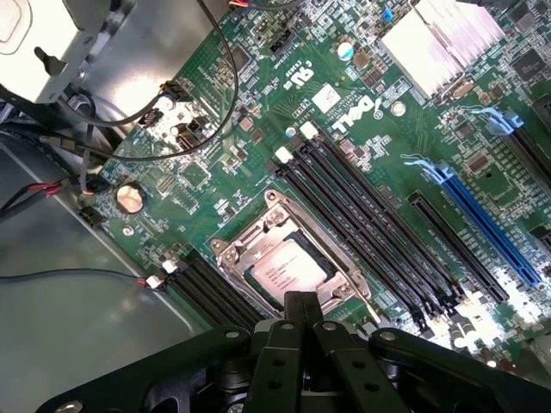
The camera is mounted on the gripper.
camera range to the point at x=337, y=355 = 9 cm
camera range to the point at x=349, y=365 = 8 cm
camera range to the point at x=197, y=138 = 22 cm
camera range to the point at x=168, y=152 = 23 cm
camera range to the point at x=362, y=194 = 22 cm
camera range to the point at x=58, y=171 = 26 cm
